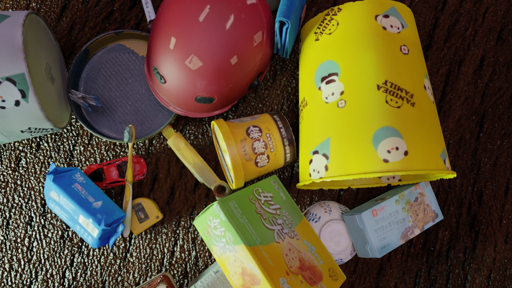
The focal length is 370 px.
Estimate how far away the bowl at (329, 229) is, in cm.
63.2
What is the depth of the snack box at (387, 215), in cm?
61.6
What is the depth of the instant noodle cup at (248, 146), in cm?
61.5
